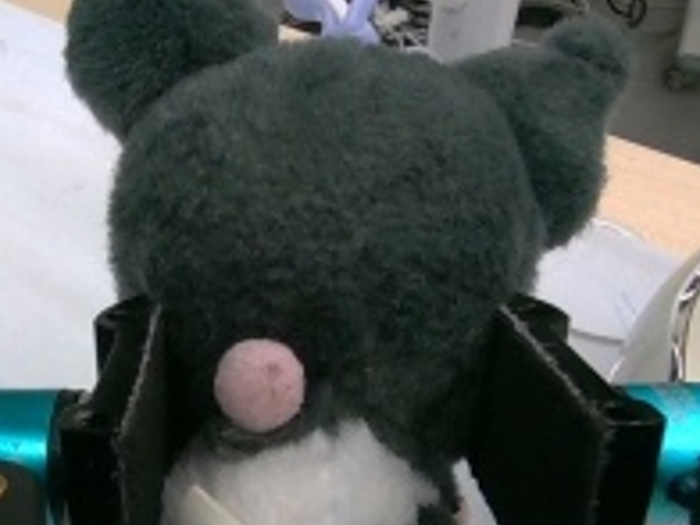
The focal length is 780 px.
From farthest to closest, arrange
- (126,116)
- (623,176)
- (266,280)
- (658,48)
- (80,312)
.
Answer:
(658,48) > (623,176) > (80,312) > (126,116) > (266,280)

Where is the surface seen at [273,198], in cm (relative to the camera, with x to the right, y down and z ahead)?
(-0.9, -0.7, 8.5)

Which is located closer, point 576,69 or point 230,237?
point 230,237

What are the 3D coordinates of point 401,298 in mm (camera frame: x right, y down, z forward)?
(5, 4, 87)

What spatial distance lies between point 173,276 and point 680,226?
0.305 meters

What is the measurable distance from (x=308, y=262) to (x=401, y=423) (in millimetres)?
22

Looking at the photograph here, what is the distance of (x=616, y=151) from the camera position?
38.7 centimetres

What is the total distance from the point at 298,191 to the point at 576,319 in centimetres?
21.3

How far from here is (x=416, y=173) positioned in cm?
8.8

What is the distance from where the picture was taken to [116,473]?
6.9cm

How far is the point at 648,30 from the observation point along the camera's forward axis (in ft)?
5.241

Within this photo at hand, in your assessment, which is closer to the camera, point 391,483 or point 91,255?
point 391,483

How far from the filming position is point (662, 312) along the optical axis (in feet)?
0.630

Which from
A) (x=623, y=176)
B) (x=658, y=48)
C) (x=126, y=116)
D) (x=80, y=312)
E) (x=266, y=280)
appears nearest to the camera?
(x=266, y=280)

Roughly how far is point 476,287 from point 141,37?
54 mm

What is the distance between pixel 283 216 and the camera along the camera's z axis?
0.278 feet

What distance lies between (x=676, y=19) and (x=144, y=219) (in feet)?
5.633

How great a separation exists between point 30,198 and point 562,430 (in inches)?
11.58

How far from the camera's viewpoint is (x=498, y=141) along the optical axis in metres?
0.096

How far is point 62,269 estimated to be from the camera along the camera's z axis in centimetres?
29.7

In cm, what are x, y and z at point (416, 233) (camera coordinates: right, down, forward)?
(0.7, -0.3, 8.7)

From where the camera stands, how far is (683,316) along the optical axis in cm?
18.5
